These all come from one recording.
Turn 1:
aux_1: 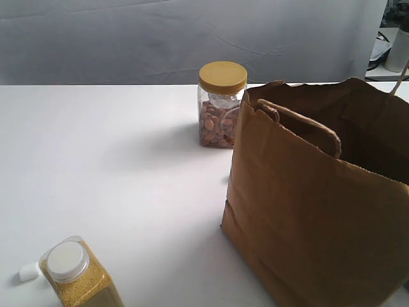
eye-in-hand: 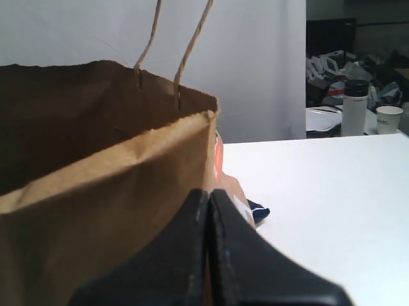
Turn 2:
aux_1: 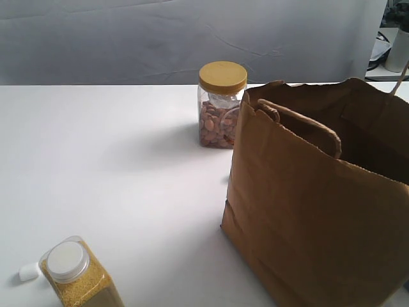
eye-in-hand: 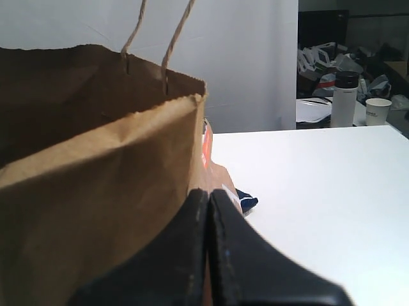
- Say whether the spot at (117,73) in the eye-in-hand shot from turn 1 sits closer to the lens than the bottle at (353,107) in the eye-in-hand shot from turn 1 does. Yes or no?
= yes
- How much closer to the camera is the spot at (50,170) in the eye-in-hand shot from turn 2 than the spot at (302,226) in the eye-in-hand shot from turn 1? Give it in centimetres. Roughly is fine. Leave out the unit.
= 35
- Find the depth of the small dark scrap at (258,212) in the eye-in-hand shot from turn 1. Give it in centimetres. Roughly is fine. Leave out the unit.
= 46
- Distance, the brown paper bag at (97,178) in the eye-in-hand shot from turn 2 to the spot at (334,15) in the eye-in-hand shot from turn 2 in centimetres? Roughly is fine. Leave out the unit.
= 337
